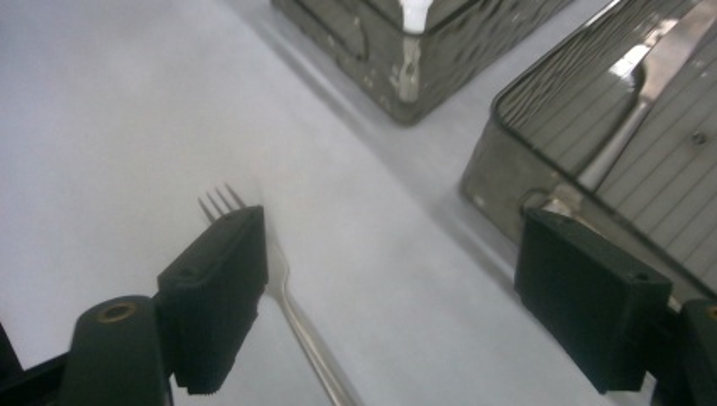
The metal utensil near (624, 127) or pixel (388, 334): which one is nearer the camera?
Pixel (388, 334).
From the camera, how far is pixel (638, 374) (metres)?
0.070 m.
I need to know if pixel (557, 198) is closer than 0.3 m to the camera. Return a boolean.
True
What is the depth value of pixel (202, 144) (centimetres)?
23.3 cm.
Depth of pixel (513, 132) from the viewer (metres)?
0.140 m.
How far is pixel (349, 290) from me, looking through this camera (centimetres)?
19.8 cm.
